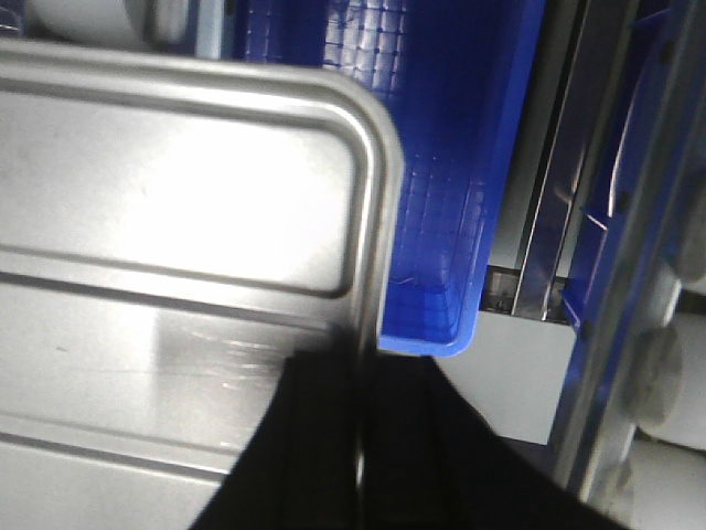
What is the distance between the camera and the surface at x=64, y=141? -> Around 0.115 metres.
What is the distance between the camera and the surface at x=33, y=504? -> Around 0.152 metres.
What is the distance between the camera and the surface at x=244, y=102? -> Around 0.106 metres.
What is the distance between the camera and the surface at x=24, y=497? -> Around 0.153 metres.
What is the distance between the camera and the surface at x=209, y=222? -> Around 0.118 metres.
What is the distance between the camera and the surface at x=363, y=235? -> Around 0.112 metres.
